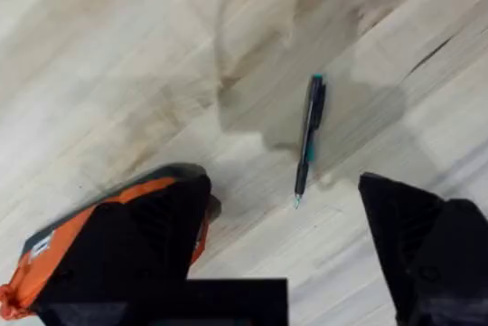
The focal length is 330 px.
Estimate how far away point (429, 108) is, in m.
0.342
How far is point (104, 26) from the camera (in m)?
0.326
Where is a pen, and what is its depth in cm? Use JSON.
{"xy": [317, 87], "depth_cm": 32.9}
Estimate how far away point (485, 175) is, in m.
0.360
